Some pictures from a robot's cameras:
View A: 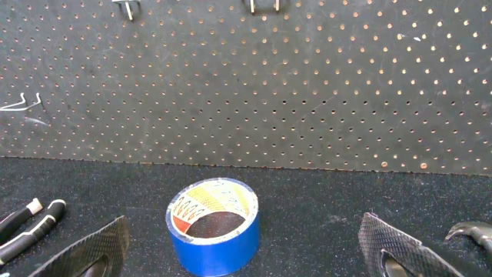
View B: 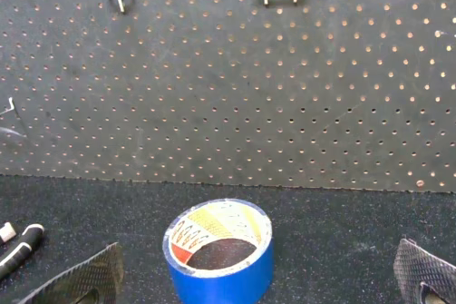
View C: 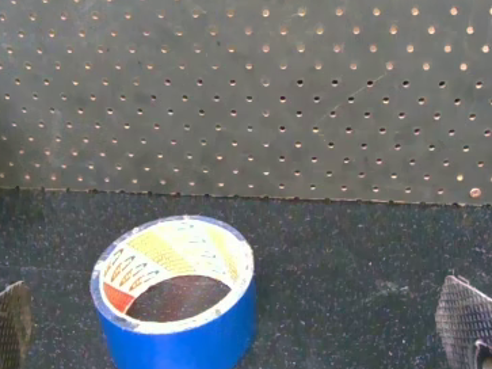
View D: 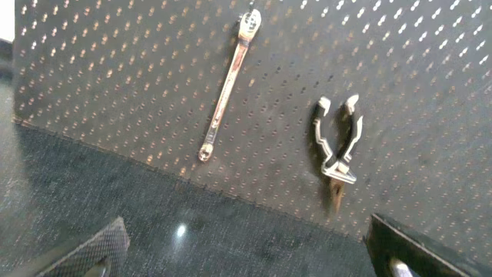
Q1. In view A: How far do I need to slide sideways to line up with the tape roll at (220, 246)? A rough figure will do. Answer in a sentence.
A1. That's 24 mm left.

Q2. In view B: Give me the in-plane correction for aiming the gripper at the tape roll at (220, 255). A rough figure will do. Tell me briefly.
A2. 41 mm left and 152 mm down, then it's aligned.

